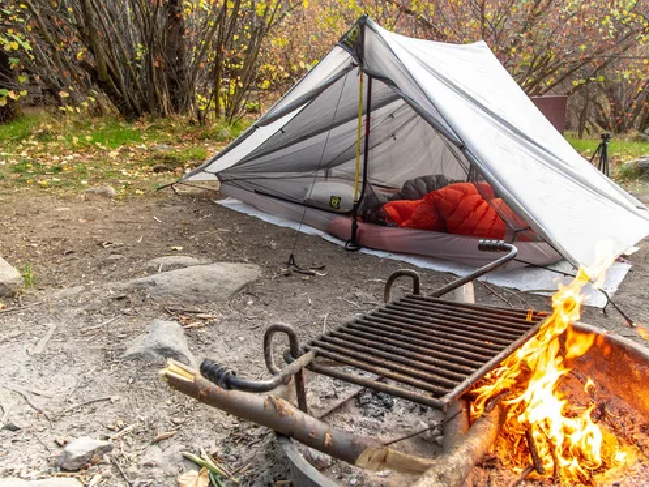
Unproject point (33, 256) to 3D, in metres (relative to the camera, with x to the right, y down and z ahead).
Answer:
(-1.98, 0.09, 3.85)

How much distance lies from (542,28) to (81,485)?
8935 mm

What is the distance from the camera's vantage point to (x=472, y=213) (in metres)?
3.84

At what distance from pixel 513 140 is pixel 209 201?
9.98ft

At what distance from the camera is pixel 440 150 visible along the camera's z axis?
515 cm

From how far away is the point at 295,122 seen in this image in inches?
181

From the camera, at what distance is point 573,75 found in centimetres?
1052

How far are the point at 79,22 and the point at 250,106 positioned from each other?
297cm

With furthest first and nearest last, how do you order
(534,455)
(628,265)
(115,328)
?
(628,265), (115,328), (534,455)

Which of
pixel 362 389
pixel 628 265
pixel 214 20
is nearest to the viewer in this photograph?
pixel 362 389

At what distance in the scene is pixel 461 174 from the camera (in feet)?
16.9

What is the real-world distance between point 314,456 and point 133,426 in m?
0.75

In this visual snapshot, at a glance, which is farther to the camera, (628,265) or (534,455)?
(628,265)

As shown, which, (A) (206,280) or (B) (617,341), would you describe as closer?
(B) (617,341)

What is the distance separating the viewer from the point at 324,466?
178 centimetres

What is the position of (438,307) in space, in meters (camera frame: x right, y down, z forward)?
(0.43, 0.24, 2.08)

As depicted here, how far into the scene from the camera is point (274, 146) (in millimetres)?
4879

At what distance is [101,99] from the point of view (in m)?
7.82

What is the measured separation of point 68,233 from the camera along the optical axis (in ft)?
14.2

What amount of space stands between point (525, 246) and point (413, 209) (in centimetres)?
94

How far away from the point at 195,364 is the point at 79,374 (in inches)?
19.6

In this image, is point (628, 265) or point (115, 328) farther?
point (628, 265)

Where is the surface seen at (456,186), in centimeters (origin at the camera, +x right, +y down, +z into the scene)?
(98, -43, 411)
